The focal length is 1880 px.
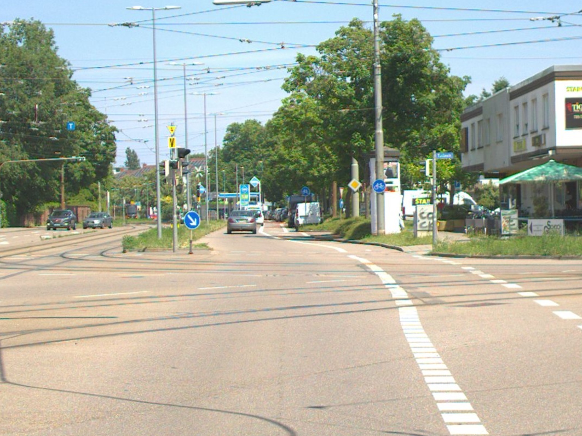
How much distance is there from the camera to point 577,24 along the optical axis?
40100 mm

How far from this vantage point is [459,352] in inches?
757

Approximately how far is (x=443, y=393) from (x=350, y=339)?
6347mm

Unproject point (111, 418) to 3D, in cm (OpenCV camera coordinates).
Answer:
(-131, 145, 1367)

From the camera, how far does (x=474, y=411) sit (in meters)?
13.8

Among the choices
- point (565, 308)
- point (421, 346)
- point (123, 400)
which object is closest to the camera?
point (123, 400)

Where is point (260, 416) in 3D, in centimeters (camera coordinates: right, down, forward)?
(-22, 143, 1360)

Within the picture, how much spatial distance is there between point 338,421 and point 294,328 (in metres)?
9.69

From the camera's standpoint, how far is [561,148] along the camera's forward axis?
255ft

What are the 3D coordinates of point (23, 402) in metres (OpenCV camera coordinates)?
(-2.11, 1.44, 14.77)

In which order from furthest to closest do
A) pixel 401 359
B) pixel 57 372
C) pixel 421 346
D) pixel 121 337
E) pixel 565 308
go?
pixel 565 308 → pixel 121 337 → pixel 421 346 → pixel 401 359 → pixel 57 372

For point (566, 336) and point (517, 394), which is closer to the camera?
point (517, 394)

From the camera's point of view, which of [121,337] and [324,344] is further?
[121,337]

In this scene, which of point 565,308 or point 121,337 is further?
point 565,308

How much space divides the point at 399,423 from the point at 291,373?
391 cm

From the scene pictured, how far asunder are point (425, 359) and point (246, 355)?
183 cm

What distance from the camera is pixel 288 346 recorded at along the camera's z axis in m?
20.2

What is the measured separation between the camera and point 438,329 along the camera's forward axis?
22821 millimetres

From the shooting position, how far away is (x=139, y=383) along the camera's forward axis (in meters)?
16.3

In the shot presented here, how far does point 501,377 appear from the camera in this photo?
16.5 meters

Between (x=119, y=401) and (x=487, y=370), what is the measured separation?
3.91 meters

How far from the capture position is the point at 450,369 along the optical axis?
17.3 m

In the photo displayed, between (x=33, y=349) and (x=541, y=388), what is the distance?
6.86m
